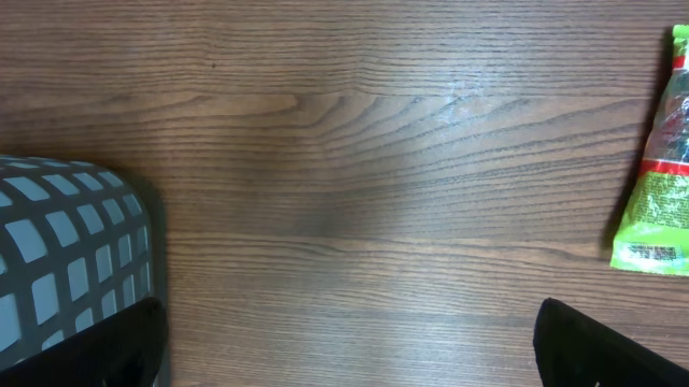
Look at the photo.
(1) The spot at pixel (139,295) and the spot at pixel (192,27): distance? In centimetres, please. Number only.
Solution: 21.9
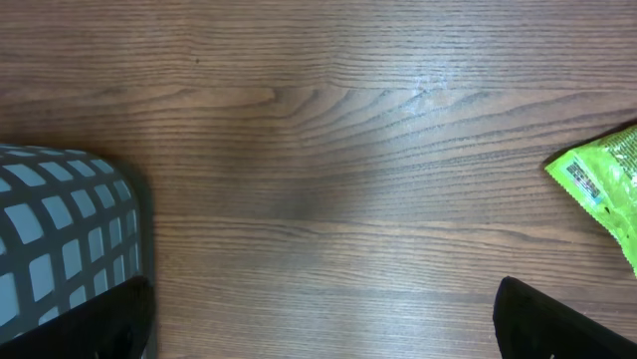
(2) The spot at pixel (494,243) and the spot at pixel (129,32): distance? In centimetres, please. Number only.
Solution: 38.8
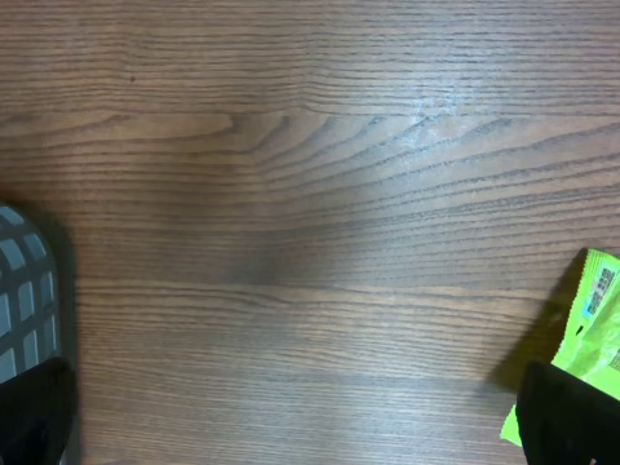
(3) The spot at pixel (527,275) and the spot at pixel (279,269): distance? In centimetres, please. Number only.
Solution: 17.7
